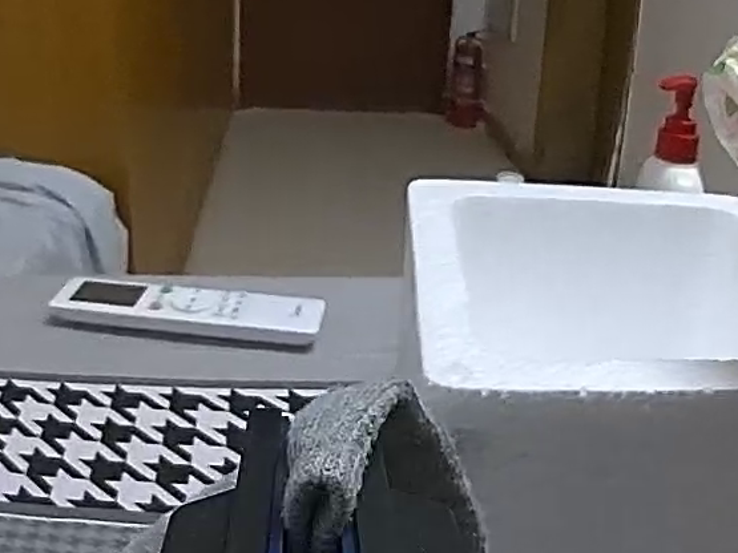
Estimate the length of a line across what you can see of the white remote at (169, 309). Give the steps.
Physical span ≈ 19.2 cm
Edges: (53, 297), (321, 325)
Span in pixels = √((321 − 53)² + (325 − 297)²) = 269 px
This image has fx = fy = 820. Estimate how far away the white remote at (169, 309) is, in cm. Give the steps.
Depth = focal length × physical span ÷ span in pixels = 820 × 19.2 ÷ 269 = 58.5 cm
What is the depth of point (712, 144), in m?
1.698
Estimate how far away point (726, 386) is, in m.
0.210
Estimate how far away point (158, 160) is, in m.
1.891
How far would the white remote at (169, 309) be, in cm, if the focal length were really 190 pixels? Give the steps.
Depth = focal length × physical span ÷ span in pixels = 190 × 19.2 ÷ 269 = 13.6 cm
